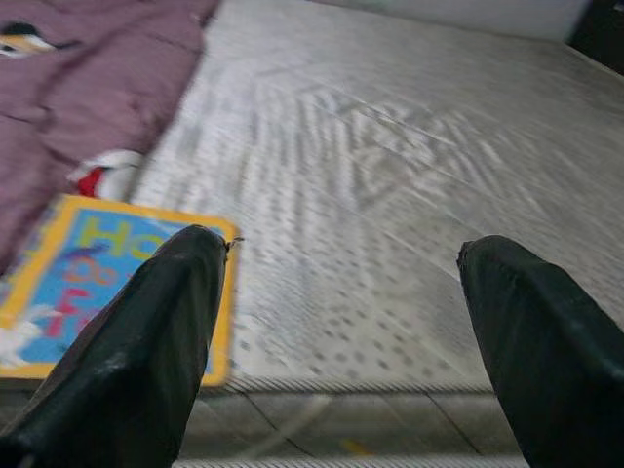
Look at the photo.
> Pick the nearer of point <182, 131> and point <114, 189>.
point <114, 189>
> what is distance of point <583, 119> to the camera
88.1 cm
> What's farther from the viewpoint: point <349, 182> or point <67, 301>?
point <349, 182>
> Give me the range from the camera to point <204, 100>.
63.4 cm
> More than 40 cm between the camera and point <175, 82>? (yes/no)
yes
